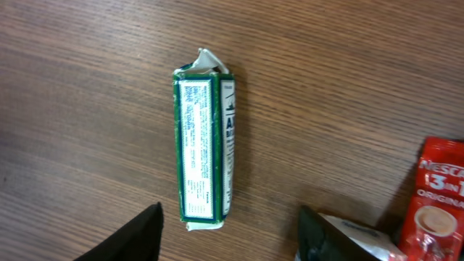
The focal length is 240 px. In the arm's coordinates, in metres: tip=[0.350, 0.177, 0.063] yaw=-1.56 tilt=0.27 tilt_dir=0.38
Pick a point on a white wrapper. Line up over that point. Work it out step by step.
White wrapper: pixel (363, 235)
Where the gripper would land: (240, 160)
Gap right in the picture ≈ 0.081 m
Gap up in the picture ≈ -0.042 m
Picture right, in the arm's axes = (cos(yaw), sin(yaw)) = (cos(-1.56), sin(-1.56)) = (0.011, -1.000)
Picture up, in the arm's axes = (-sin(yaw), cos(yaw)) = (1.000, 0.011)
Move = gap right × picture right + gap up × picture up = 0.081 × (0.011, -1.000) + (-0.042) × (1.000, 0.011) = (-0.041, -0.081) m
Goal = tip + move = (0.350, 0.177) + (-0.041, -0.081) = (0.309, 0.096) m
Distance to move = √((-0.041)² + (-0.081)²) = 0.091 m
Already lined up (within 0.02 m)? 0.091 ≥ 0.02, so no
